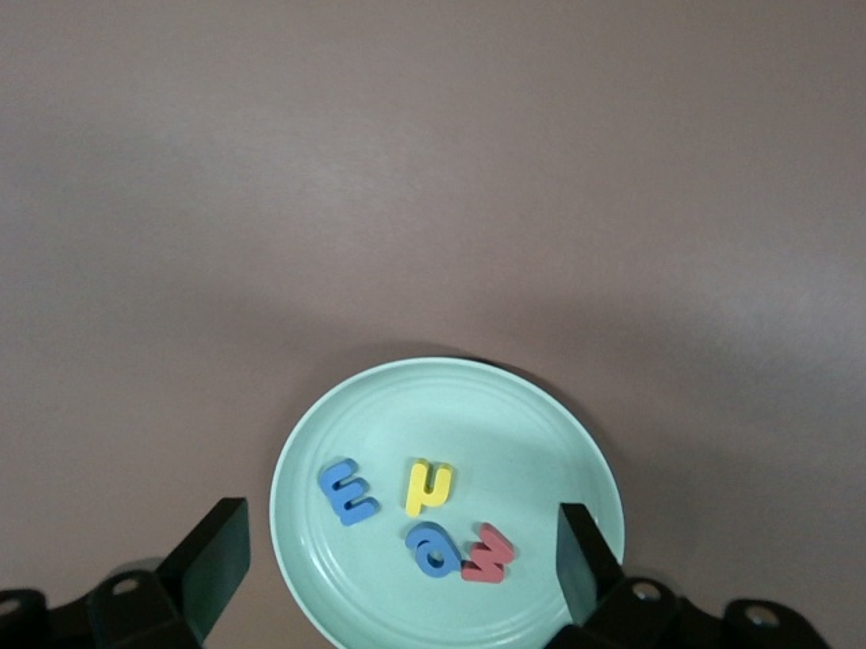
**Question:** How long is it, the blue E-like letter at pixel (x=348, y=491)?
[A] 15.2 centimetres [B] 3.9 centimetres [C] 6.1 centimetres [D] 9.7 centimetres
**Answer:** [B]

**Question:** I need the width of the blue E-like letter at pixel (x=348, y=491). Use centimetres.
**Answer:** 2.5 centimetres

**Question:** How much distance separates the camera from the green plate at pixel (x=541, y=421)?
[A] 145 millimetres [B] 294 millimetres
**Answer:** [B]

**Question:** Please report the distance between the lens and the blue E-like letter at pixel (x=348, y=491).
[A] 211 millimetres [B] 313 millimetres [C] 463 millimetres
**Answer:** [B]

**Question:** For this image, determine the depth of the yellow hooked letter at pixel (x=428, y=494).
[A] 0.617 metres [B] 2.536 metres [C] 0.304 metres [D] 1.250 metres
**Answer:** [C]

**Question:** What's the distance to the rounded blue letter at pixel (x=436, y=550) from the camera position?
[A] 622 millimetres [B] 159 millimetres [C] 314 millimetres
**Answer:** [C]

